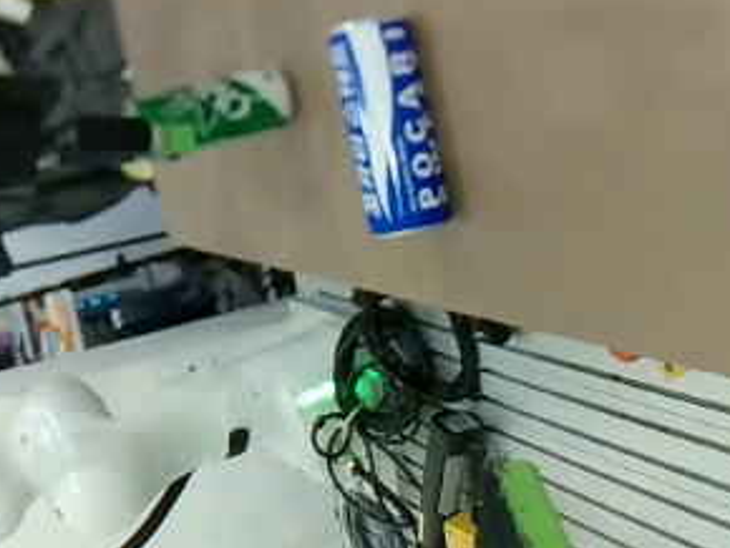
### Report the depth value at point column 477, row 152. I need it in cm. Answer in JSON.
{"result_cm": 54.6}

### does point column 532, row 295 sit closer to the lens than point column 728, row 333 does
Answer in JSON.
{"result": false}

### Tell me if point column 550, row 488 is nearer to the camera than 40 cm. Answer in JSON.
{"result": false}

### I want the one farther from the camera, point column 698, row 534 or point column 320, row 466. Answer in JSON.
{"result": "point column 320, row 466"}

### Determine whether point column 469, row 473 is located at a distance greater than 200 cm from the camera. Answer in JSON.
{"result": false}

